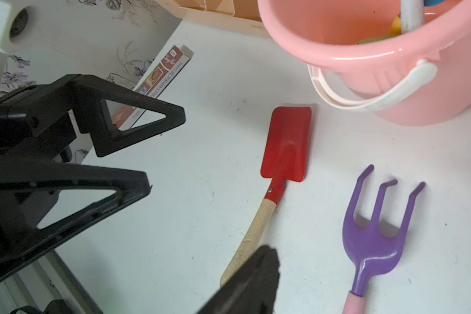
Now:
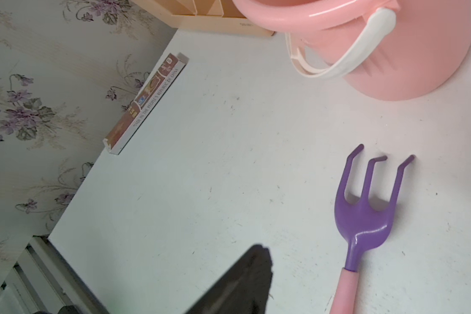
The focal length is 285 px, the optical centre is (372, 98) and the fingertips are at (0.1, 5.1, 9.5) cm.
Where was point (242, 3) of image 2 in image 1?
[273, 29]
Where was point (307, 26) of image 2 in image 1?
[344, 66]
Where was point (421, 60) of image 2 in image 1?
[442, 93]
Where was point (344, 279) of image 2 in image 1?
[351, 303]
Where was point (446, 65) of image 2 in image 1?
[464, 98]
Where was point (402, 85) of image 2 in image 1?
[419, 113]
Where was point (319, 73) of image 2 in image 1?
[348, 106]
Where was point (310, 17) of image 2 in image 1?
[349, 59]
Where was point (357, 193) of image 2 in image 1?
[366, 216]
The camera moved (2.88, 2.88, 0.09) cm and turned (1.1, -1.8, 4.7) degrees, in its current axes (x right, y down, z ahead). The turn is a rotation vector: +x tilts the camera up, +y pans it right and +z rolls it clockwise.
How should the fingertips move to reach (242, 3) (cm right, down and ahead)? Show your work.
Match in image 1: (273, 29)
Lens distortion: small
Corrected for the turn = (273, 29) rotated by (-1.1, 1.8, -4.7) degrees = (278, 43)
Parallax in y = 43 - 3 = 40 px
Pixels from centre = 43 - 98 = -55 px
Depth = (focal length * move down - pixels from centre * move ahead) / parallax = (285 * 2.88 - (-55) * 0.09) / 40 = (820.8 - (-4.95)) / 40 = 825.75 / 40 = 20.6 cm
Right of the camera ≈ -9.4 cm
Down from the camera ≈ -6.4 cm
From the fingertips = (right, down, depth) - fingertips = (-9.4, -6.4, 20.6) - (0.1, 5.1, 9.5) = (-9.5, -11.5, 11.1) cm
Is that point where the fingertips would close? no
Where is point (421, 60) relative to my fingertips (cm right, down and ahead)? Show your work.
Match in image 1: (442, 93)
Lens distortion: small
Corrected for the turn = (442, 93) rotated by (-1.1, 1.8, -4.7) degrees = (451, 92)
Parallax in y = 92 - 60 = 32 px
Pixels from centre = 92 - 98 = -6 px
Depth = (focal length * move down - pixels from centre * move ahead) / parallax = (285 * 2.88 - (-6) * 0.09) / 32 = (820.8 - (-0.54)) / 32 = 821.34 / 32 = 25.7 cm
Right of the camera ≈ 4.4 cm
Down from the camera ≈ -3.2 cm
From the fingertips = (right, down, depth) - fingertips = (4.4, -3.2, 25.7) - (0.1, 5.1, 9.5) = (4.3, -8.3, 16.2) cm
Is that point where the fingertips would close? no
